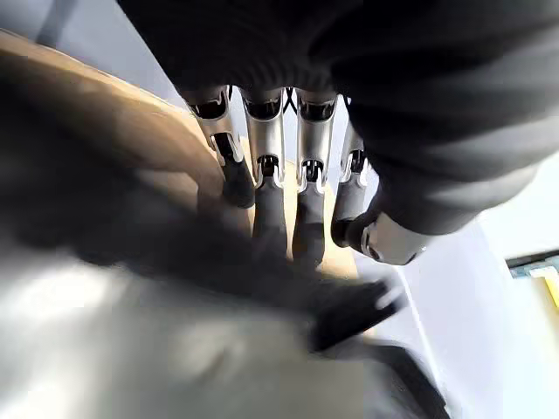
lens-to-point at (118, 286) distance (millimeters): 108
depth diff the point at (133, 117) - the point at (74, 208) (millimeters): 37
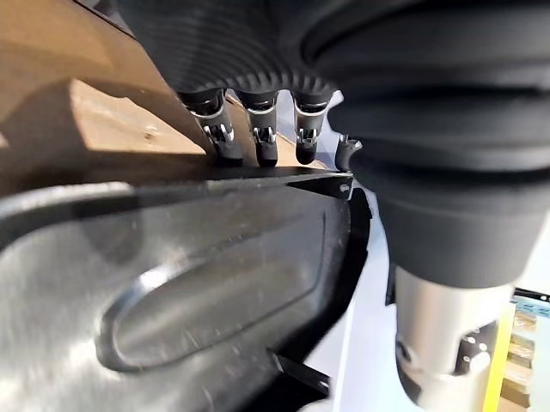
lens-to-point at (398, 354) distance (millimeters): 80
